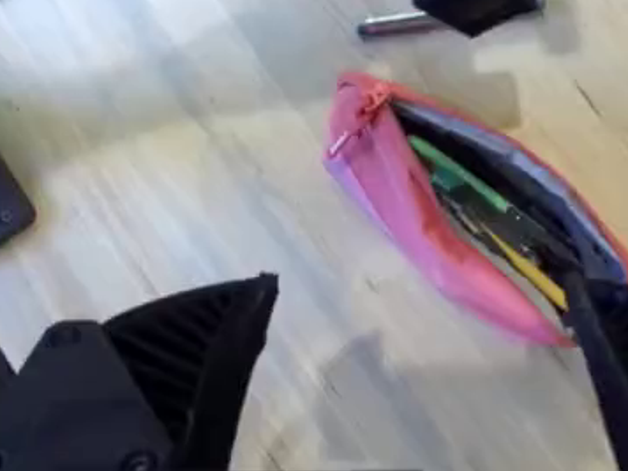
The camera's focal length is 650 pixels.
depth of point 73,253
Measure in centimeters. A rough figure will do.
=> 50 centimeters
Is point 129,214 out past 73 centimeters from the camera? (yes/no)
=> no
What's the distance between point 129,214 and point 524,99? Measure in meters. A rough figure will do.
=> 0.30 meters
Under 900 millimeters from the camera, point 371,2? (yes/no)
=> yes
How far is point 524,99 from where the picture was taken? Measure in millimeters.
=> 462 millimeters
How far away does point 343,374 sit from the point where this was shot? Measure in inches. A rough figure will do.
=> 18 inches
